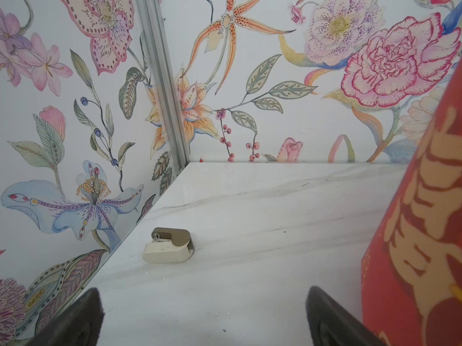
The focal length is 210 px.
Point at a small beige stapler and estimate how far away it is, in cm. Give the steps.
Position in the image: (171, 246)
Edge pixels: (146, 245), (192, 245)
Size in pixels = 192 - 146 = 46 px
Physical size ≈ 6.3 cm
Depth = focal length · physical size / size in pixels = 210 · 6.3 / 46 = 28.8 cm
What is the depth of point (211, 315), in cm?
21.5
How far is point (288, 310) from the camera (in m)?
0.206
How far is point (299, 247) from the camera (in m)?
0.266
